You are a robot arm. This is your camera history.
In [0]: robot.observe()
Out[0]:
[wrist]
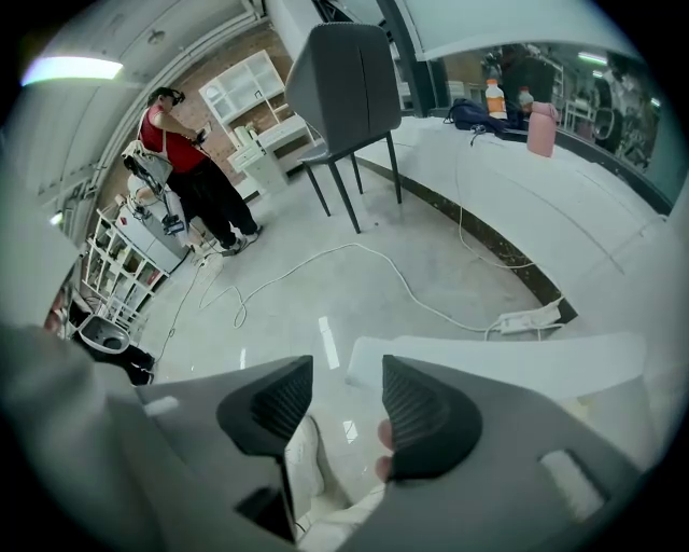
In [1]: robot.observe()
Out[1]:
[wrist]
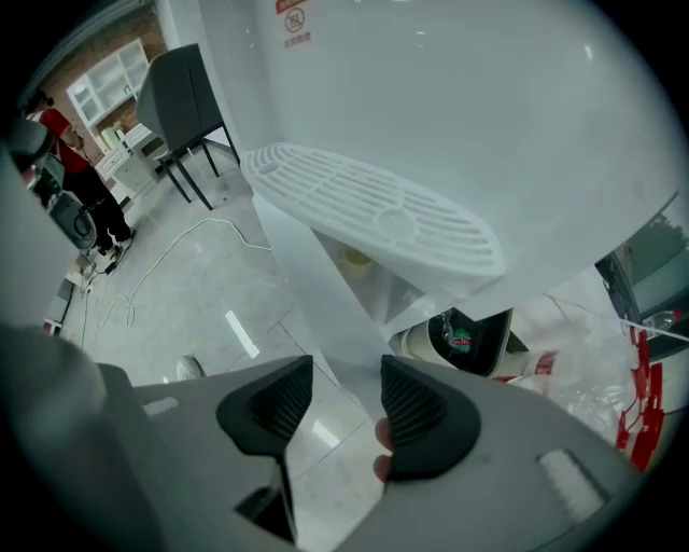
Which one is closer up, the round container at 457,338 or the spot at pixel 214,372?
The round container at 457,338, by the look of it.
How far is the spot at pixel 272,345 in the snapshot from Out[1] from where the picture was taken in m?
0.476 m or so.
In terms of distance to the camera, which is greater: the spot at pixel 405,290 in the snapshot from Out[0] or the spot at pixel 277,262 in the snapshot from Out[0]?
My answer is the spot at pixel 277,262 in the snapshot from Out[0].
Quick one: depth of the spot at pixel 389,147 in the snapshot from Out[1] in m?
I'd say 0.101 m.
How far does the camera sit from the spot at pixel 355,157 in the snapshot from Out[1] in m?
About 0.114 m.
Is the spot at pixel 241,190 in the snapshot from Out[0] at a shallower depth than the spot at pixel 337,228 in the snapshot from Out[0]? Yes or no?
No.
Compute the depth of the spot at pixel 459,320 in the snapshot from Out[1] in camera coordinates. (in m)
It's 0.337 m away.
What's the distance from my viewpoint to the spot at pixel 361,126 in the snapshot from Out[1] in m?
Roughly 0.098 m from the viewpoint.
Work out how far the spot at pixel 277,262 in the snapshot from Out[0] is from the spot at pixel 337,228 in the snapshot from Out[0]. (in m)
Estimated: 0.436 m.
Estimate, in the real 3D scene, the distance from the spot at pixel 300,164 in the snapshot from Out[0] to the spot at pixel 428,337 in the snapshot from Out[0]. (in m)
About 3.091 m, straight-line.
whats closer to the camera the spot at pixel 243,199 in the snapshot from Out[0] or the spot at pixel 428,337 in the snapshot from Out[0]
The spot at pixel 428,337 in the snapshot from Out[0] is nearer the lens.
